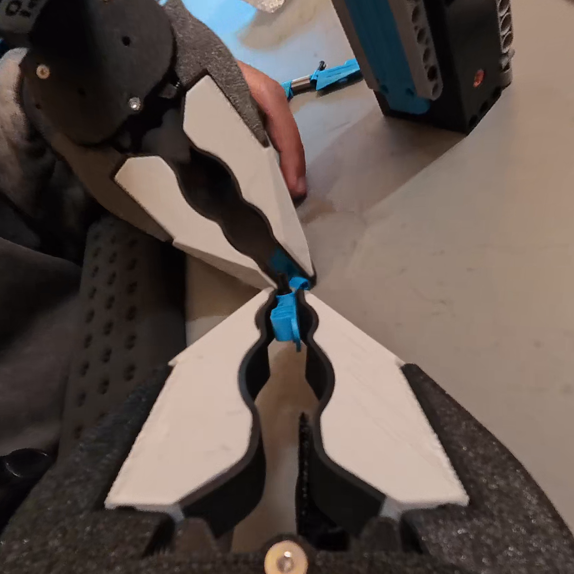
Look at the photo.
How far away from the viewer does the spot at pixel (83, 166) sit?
Maybe 18.7 cm.
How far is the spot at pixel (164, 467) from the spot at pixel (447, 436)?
The distance is about 5.7 cm.
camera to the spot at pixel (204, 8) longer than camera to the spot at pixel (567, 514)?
Yes
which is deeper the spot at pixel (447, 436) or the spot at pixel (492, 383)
Farther: the spot at pixel (492, 383)
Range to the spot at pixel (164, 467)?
It's about 6.6 cm away.
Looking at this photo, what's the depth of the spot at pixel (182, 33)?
About 17.7 cm.
